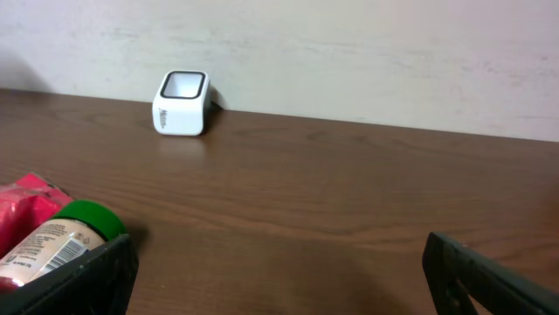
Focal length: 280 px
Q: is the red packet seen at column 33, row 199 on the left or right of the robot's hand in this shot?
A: Left.
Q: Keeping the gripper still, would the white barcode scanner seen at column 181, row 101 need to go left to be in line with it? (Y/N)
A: N.
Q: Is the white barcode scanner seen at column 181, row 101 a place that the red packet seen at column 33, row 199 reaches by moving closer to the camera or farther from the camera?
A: Farther.
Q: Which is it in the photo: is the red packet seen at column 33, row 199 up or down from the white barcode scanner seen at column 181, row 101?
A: Down.
